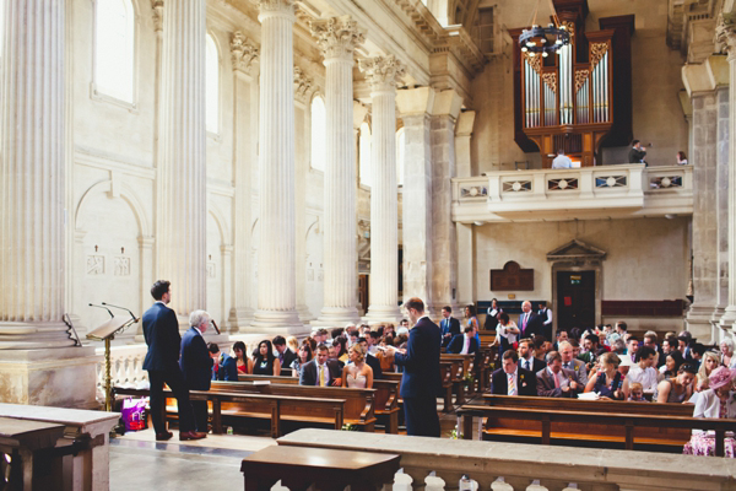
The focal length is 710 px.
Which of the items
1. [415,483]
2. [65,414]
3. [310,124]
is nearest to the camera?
[415,483]

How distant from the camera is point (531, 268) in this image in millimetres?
27375

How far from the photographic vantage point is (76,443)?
503 cm

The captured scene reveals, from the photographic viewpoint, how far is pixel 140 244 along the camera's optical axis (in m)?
17.6

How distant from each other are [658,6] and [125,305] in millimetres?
21183

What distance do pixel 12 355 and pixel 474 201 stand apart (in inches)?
749

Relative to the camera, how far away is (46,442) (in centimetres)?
477

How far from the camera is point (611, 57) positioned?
23703 mm

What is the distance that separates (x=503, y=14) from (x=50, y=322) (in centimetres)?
2368

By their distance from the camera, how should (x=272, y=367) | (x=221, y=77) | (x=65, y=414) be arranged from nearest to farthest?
(x=65, y=414)
(x=272, y=367)
(x=221, y=77)

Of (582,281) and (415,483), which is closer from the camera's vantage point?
(415,483)

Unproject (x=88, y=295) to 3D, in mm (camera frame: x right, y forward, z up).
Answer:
(-6243, 15859, -1111)

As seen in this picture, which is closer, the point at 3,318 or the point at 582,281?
the point at 3,318

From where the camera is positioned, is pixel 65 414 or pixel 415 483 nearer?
pixel 415 483

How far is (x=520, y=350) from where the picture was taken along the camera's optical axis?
9.94 meters

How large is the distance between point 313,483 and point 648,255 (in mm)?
24394

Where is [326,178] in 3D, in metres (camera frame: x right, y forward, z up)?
(-1.07, 18.39, 1.73)

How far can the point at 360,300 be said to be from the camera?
3002cm

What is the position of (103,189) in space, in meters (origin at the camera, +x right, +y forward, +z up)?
(-6.15, 16.50, 1.30)

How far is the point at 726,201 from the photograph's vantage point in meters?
20.3

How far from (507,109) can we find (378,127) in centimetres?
813

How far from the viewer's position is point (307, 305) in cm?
2491

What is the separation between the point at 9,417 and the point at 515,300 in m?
23.7
